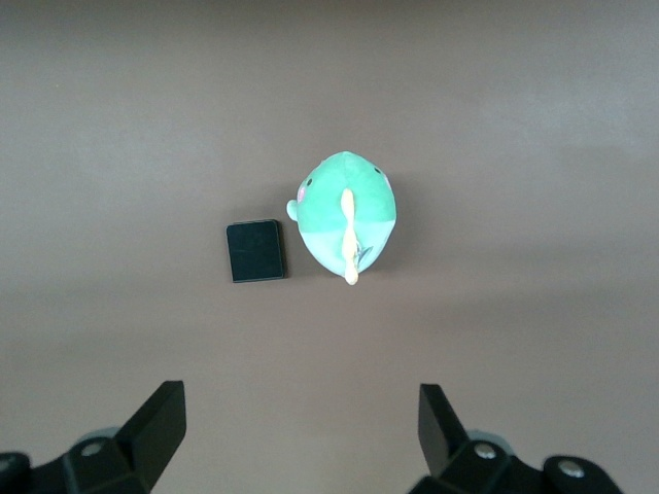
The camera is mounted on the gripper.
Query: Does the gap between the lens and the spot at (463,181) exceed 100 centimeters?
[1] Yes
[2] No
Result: [2]
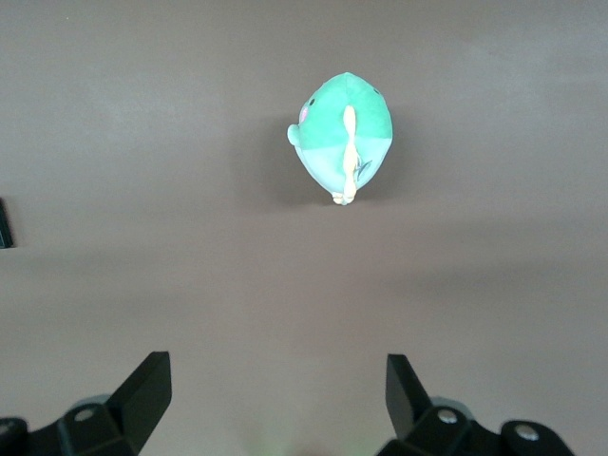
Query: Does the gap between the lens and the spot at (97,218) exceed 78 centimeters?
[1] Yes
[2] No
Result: [2]
